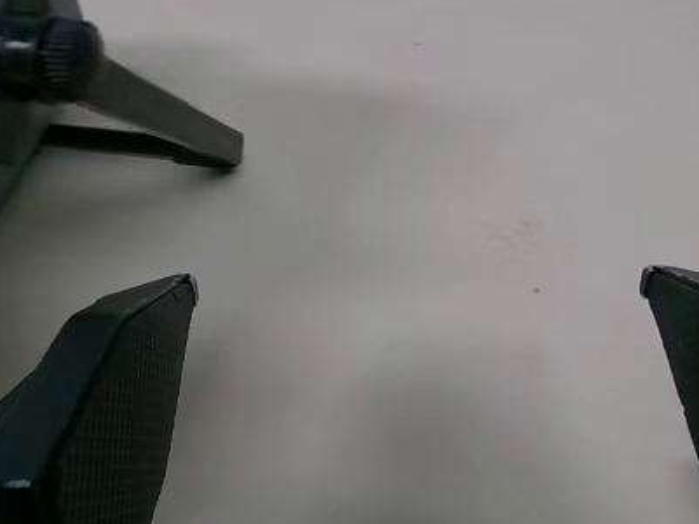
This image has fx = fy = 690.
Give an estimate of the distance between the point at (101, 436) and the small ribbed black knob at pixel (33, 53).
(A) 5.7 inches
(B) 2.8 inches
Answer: B
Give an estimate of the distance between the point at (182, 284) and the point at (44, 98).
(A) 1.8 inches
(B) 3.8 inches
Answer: A
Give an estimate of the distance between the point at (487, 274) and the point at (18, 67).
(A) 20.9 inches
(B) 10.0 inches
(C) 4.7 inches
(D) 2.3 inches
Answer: C
